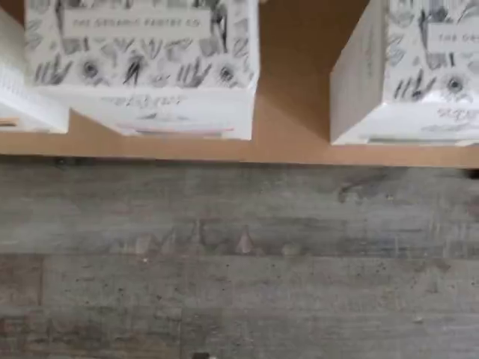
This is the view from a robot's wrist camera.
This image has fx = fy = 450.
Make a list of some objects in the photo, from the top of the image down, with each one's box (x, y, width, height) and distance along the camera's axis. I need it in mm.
white patterned box: [26, 0, 234, 140], 235 mm
white patterned box: [331, 0, 148, 146], 229 mm
white patterned box: [0, 8, 69, 125], 335 mm

